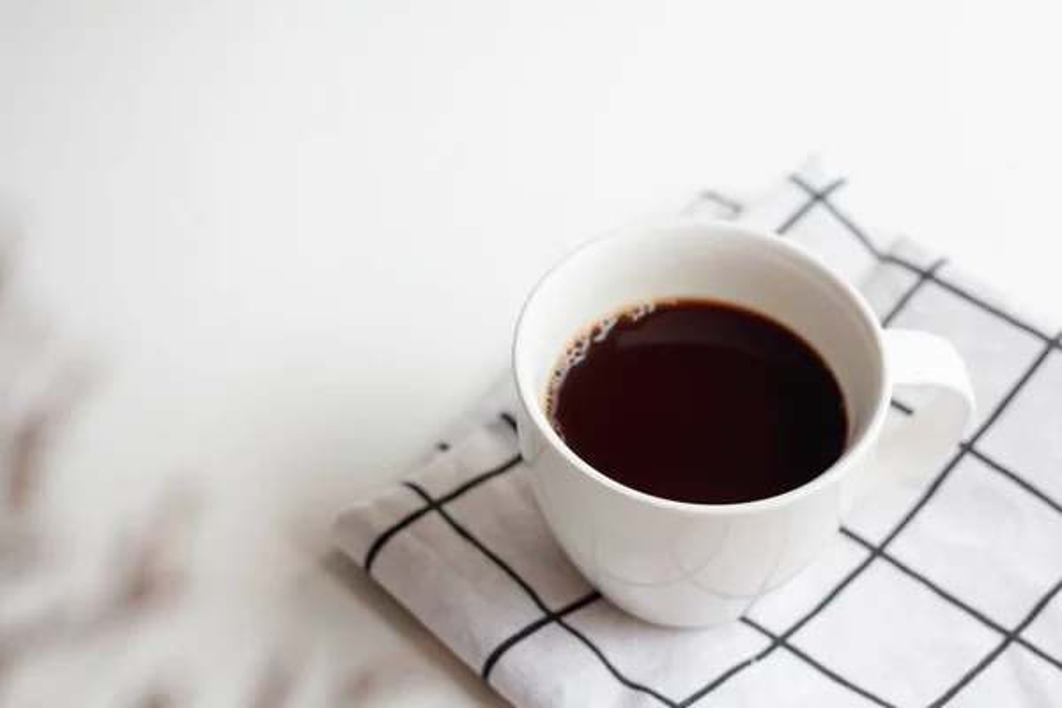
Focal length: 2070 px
What's the minimum gripper opening that fits around the white ceramic mug (centimeters)?
=> The white ceramic mug: about 8.9 cm.
How wide does the hand have to open to take the mug handle (centimeters)?
=> roughly 2.0 cm
How wide do my fingers need to spread to hold the mug rim (centimeters)?
=> About 8.5 cm across.
What depth would a depth sensor at the camera report for the mug rim (centimeters)?
=> 45.0 cm.
